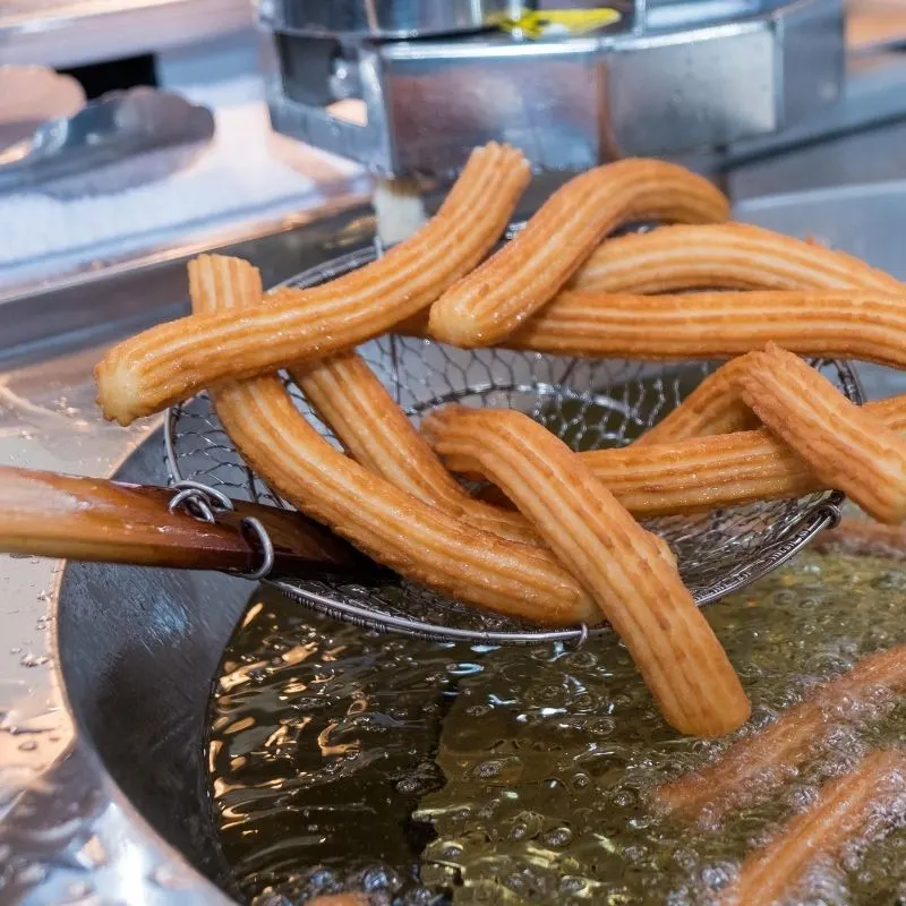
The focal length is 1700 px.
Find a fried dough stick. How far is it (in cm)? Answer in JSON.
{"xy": [319, 308], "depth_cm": 58.5}
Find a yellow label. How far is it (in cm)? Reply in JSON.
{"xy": [560, 22], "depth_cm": 76.8}
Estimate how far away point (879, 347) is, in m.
0.599
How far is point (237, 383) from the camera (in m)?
0.583
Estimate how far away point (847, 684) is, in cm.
59.9
